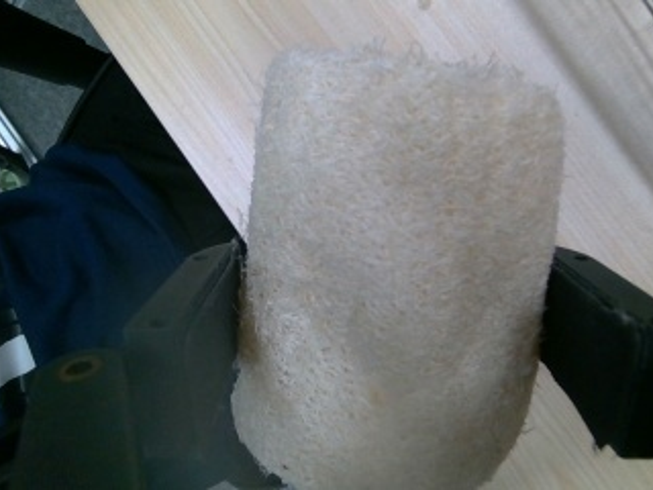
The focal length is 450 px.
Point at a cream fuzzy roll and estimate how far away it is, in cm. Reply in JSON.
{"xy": [409, 152], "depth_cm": 6.7}
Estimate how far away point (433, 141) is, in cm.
6.7
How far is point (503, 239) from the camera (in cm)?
7.4
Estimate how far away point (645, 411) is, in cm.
6.8
